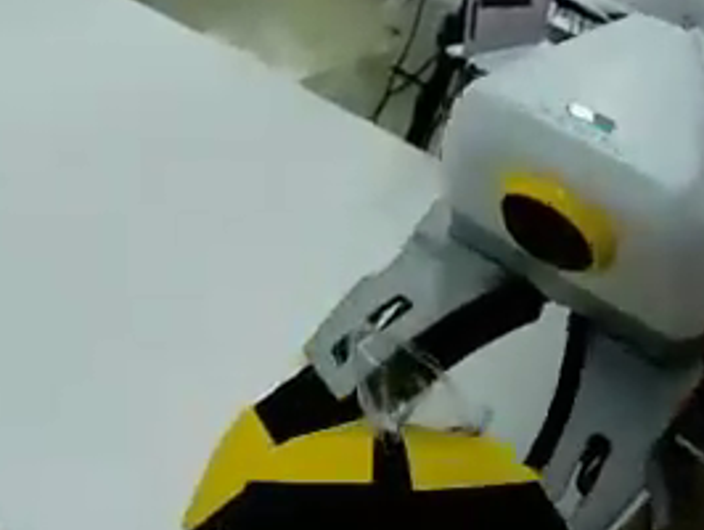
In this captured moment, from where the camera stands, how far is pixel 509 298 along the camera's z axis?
0.513 ft

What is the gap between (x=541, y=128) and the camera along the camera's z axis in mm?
96

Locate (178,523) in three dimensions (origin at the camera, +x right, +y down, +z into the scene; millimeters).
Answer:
(-102, 156, 298)

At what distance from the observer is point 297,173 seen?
601 millimetres

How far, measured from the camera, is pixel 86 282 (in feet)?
1.33

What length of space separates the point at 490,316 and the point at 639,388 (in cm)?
5.0

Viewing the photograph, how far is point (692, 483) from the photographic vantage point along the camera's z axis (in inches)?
55.37

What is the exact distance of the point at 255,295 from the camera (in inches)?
17.91

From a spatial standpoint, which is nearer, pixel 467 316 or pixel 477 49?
pixel 467 316

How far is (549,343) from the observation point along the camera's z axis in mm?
506

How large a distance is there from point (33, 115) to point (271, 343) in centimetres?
37.7

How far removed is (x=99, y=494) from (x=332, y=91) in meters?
2.49

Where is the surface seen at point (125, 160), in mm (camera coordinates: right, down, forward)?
(-231, -98, 530)

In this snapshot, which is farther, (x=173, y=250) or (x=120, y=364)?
(x=173, y=250)

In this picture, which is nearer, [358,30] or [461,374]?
[461,374]

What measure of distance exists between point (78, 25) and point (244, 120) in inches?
13.71

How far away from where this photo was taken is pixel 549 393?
457 millimetres
